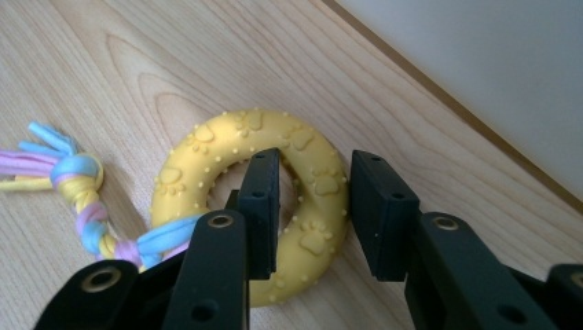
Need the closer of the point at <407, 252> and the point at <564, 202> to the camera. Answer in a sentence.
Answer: Comparing the point at <407, 252> with the point at <564, 202>, the nearer to the camera is the point at <407, 252>.
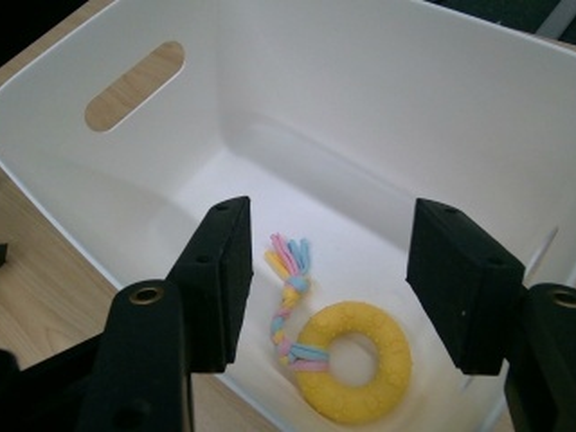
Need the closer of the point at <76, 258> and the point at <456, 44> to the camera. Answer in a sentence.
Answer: Comparing the point at <76, 258> with the point at <456, 44>, the nearer to the camera is the point at <456, 44>.
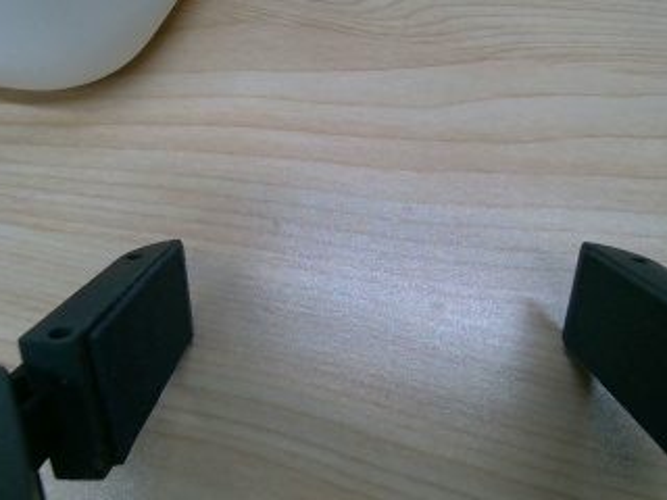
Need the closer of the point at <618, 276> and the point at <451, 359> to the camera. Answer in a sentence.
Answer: Comparing the point at <618, 276> with the point at <451, 359>, the nearer to the camera is the point at <618, 276>.
